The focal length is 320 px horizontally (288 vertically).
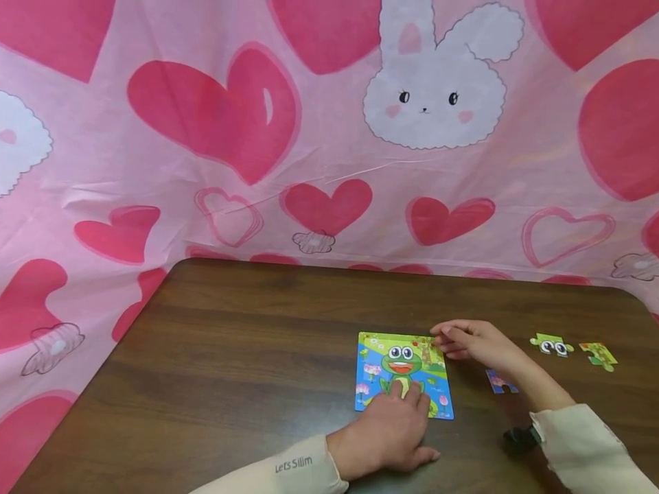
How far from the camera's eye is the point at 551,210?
0.540 meters

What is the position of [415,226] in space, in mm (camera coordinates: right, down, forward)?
(159, -42, 591)

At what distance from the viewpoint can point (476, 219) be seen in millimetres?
572

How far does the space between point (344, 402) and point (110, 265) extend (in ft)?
1.490

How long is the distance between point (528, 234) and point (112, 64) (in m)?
0.689

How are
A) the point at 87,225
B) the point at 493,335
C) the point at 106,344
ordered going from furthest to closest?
the point at 106,344 > the point at 87,225 > the point at 493,335

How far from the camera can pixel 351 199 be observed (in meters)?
0.552

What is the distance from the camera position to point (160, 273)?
0.707 m

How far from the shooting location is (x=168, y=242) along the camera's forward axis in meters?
0.651

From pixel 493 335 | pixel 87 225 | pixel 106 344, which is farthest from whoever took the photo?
pixel 106 344

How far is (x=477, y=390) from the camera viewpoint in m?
0.511

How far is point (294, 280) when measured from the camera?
0.728m

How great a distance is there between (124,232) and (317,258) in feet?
1.216

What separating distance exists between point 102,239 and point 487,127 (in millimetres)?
633

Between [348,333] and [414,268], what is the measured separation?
22.2cm

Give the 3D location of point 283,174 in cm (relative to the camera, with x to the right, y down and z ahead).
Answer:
(-7.3, -12.9, 50.6)

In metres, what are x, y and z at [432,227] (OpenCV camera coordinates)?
(0.192, -0.040, 0.590)

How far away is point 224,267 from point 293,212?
0.271m

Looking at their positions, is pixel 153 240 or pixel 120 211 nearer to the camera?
pixel 120 211

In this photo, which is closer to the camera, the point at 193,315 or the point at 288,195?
the point at 288,195

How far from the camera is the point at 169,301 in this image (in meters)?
0.645

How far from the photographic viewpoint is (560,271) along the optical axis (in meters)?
0.648
